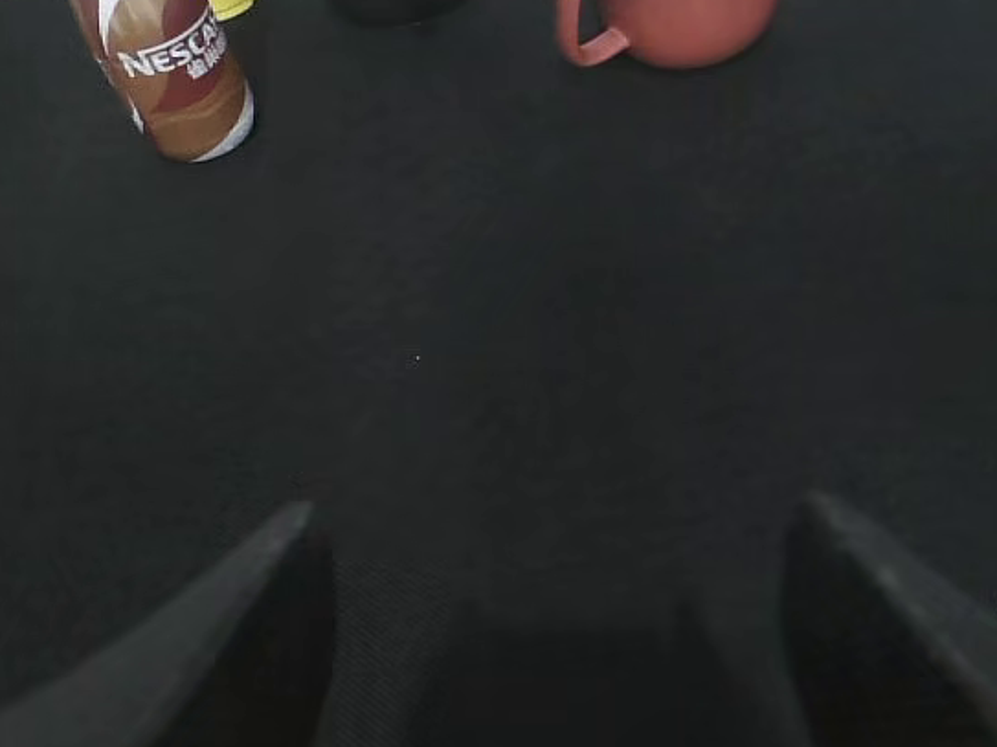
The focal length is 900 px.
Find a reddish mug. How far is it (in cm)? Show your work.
Position in the image: (671, 8)
Edge pixels: (557, 21), (768, 21)
Apparent size = 768 − 557 = 211 px
Physical size ≈ 7.8 cm
Distance from the camera = focal length × physical size / apparent size = 900 × 7.8 / 211 = 33.3 cm
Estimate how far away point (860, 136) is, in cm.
31.7
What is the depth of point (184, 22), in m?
0.301
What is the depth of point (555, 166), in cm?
32.8
